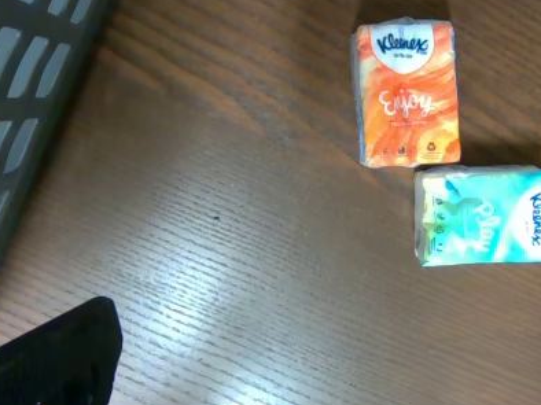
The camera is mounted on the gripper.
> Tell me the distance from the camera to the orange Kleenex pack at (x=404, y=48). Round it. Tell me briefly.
I'd say 23 centimetres.
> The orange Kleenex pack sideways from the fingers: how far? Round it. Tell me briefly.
Best guess: 4 centimetres to the right.
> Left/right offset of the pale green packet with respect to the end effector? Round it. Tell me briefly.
Approximately 8 centimetres to the right.
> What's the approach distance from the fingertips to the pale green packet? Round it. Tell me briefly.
13 centimetres or so.
